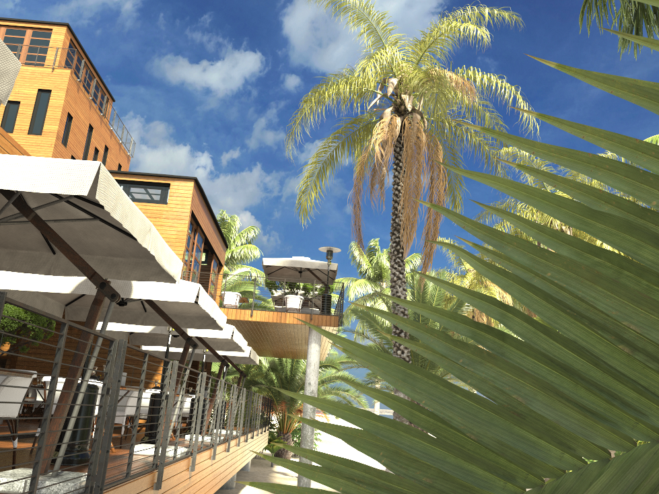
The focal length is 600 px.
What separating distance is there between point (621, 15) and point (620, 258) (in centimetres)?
1270

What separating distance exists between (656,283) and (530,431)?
0.13 m

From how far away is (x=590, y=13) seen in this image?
8.62 m

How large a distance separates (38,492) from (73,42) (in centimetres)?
3163

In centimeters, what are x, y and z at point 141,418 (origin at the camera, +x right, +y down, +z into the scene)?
(-316, 288, 1009)

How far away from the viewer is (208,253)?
82.6 ft

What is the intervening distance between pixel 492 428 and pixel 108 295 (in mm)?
4259

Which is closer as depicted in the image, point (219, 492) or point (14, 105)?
point (219, 492)

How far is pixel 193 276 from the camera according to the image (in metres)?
19.5

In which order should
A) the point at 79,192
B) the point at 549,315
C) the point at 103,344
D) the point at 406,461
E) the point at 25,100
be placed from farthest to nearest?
the point at 25,100, the point at 103,344, the point at 79,192, the point at 406,461, the point at 549,315

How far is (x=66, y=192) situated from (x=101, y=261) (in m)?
2.47

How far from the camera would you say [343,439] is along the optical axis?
571 millimetres

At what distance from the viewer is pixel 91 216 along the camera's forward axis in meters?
5.05

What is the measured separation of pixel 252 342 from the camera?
74.1 feet

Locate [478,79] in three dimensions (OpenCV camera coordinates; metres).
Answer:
(3.63, -4.10, 14.44)

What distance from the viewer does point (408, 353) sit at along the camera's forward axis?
13939 millimetres

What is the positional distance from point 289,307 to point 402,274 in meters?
5.51

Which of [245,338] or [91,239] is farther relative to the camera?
[245,338]

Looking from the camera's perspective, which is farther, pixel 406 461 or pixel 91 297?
pixel 91 297

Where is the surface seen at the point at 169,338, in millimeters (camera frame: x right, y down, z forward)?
(-2457, 1398, 9209)

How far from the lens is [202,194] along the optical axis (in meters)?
19.1

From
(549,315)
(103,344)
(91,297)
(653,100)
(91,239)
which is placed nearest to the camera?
(653,100)

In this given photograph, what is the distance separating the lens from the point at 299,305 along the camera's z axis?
18795mm
